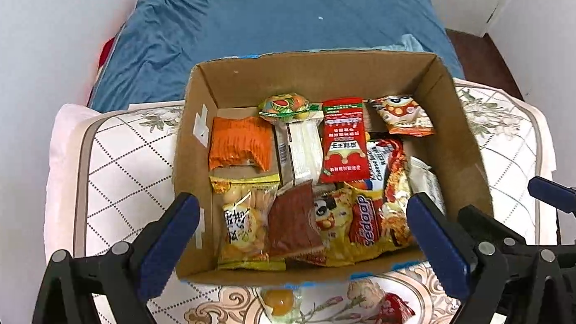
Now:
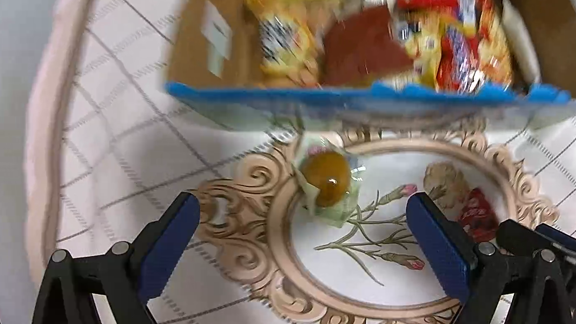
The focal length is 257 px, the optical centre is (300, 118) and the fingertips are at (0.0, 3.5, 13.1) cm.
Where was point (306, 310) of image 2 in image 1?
out of view
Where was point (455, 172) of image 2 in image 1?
[372, 284]
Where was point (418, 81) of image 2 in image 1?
[332, 242]
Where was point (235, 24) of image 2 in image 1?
[206, 204]
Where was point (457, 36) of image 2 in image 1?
[365, 202]
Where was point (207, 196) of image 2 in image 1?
[204, 312]
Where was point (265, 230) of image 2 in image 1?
out of view
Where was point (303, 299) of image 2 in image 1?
out of view
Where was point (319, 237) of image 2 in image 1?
out of view
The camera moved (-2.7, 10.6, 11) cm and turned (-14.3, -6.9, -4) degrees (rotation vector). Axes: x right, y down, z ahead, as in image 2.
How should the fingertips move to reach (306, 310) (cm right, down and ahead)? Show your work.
Same point in image 1: out of view, so can't triangulate
Depth: about 16.1 cm
Right of the camera: about 0.4 cm
Down from the camera: about 15.2 cm
From the fingertips = (right, down, depth) - fingertips = (0.4, 15.2, 16.1) - (0.0, 3.5, 13.1) = (0.4, 11.7, 3.0) cm
Between the fingers? no
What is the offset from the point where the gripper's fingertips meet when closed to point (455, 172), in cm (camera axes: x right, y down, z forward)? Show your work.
Same point in image 1: (372, 284)
Lens distortion: too large to triangulate
Depth: about 21.0 cm
Right of the camera: about 14.8 cm
Down from the camera: about 5.2 cm
From the fingertips = (right, down, depth) - fingertips = (14.8, 5.2, 21.0) - (0.0, 3.5, 13.1) = (14.8, 1.7, 7.9) cm
Between the fingers? no
